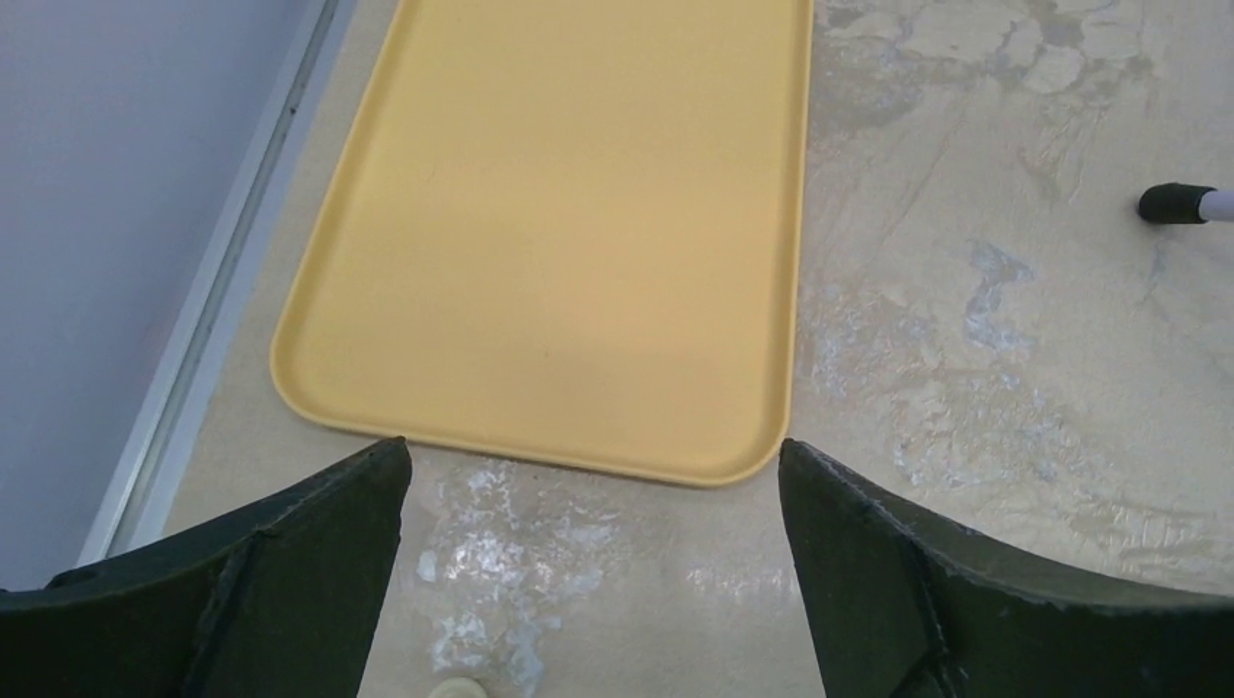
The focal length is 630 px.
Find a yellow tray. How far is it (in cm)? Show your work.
Position in the image: (553, 233)
Edge pixels: (318, 216), (799, 246)
Size in the image = sqrt((799 - 318)^2 + (246 - 216)^2) = 482 px
Physical size ≈ 22.7 cm
Distance from the camera = focal length * physical size / size in the image = 630 * 22.7 / 482 = 29.7 cm
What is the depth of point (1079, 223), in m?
0.312
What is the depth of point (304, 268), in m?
0.282
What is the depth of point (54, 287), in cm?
25.7
